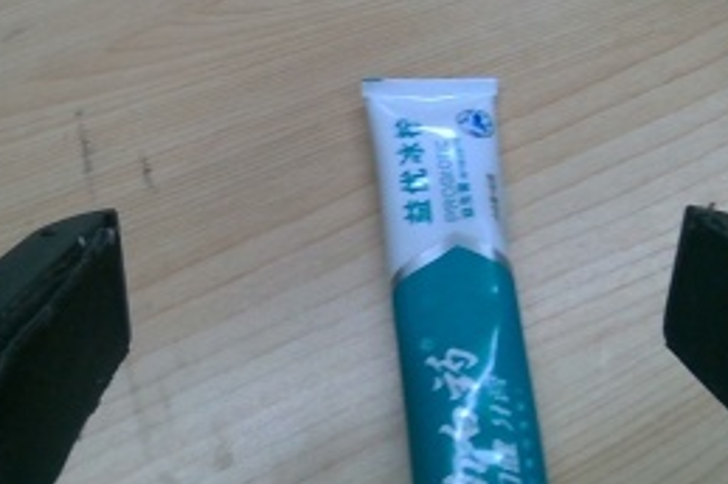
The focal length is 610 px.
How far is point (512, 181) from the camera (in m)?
0.20
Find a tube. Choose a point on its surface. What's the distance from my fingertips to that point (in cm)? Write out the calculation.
Where the fingertips would meet: at (381, 240), depth: about 11.4 cm
Tube: at (479, 476), depth: about 14.3 cm
Forward = object depth - fingertip depth = 14.3 - 11.4 = 2.9 cm
Right of the fingertips: about 2.6 cm
Down from the fingertips: about 5.8 cm
Total distance = sqrt(forward^2 + right^2 + down^2) = sqrt(2.9^2 + 2.6^2 + 5.8^2) = 7.0 cm
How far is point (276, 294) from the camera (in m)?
0.19
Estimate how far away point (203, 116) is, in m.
0.23
